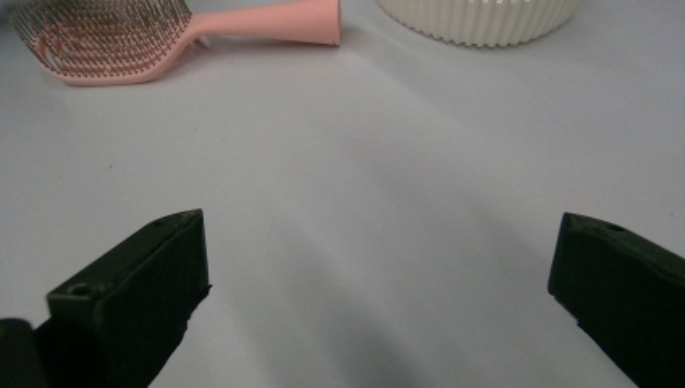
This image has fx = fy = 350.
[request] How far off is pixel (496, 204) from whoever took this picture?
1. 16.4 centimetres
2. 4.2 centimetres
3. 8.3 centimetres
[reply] 1
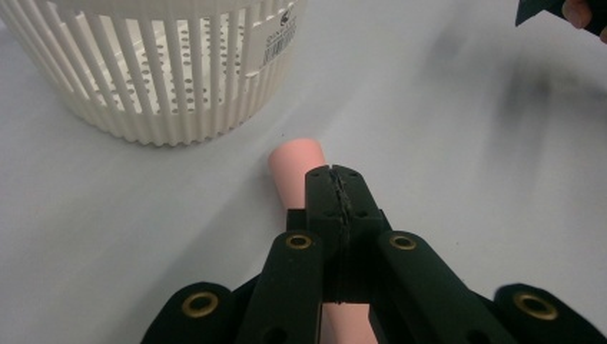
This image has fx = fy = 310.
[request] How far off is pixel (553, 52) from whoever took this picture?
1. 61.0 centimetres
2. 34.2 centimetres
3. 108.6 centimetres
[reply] 2
